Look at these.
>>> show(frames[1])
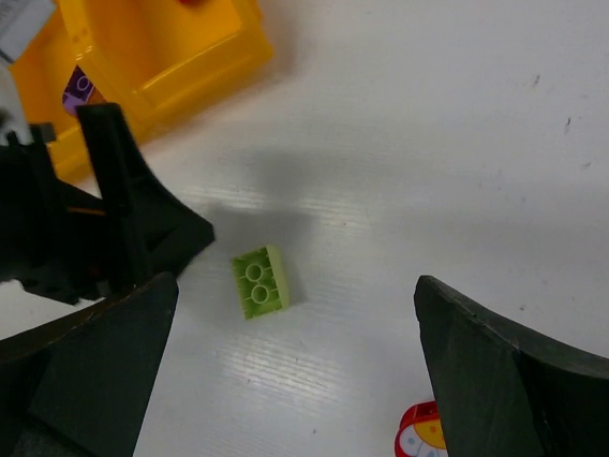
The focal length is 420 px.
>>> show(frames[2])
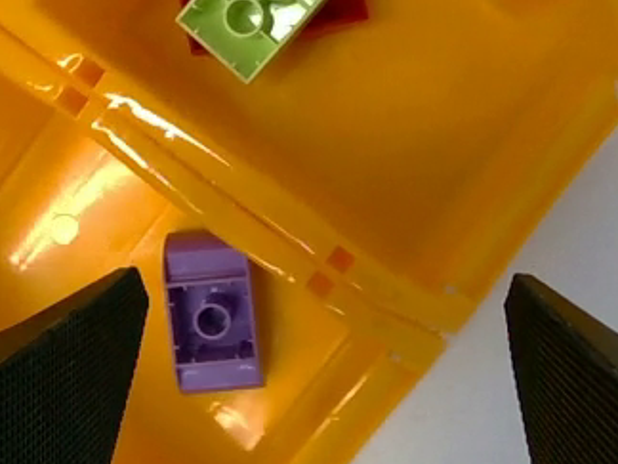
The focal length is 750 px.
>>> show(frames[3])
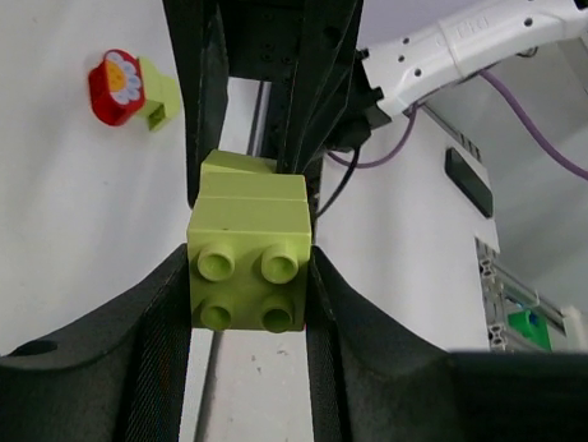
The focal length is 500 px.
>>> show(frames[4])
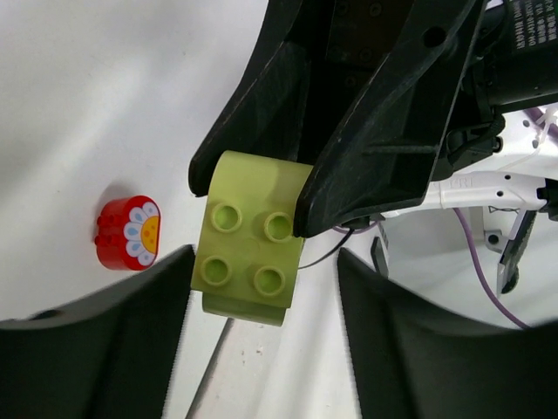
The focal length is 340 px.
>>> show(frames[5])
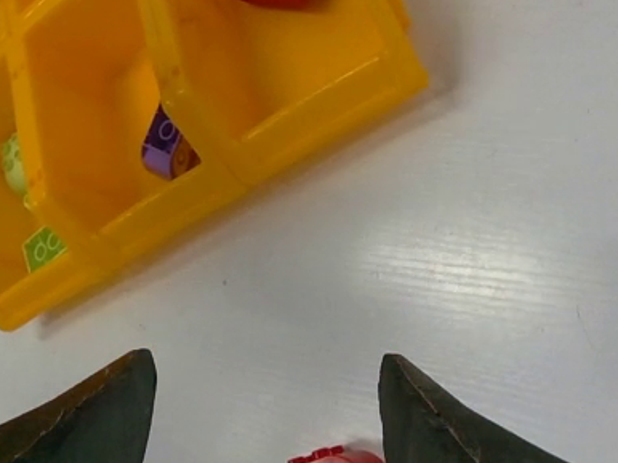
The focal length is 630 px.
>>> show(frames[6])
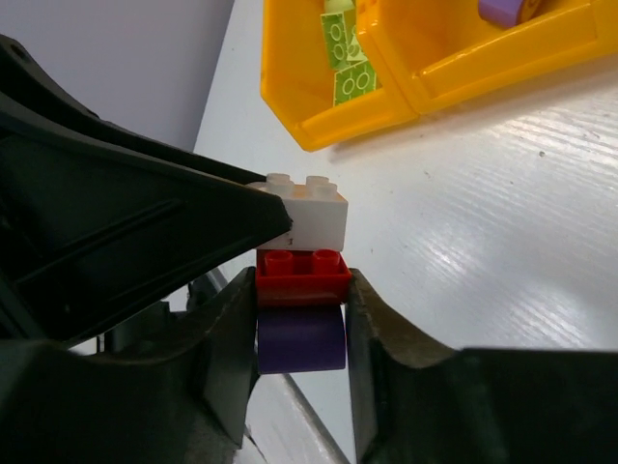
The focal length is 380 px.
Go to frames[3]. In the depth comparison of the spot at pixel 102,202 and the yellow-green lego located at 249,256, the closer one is the yellow-green lego located at 249,256.
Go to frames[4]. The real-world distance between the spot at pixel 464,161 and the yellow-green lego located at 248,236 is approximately 9.3 in.
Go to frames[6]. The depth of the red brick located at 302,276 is 5.0 in.
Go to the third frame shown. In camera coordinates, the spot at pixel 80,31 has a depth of 18.0 in.
